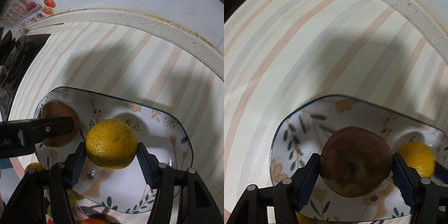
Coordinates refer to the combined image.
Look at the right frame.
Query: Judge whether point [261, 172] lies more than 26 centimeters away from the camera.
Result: No
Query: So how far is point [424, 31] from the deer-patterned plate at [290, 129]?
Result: 25.3 centimeters
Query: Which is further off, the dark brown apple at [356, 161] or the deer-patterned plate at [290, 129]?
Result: The deer-patterned plate
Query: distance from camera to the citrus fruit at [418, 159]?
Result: 11.2 centimeters
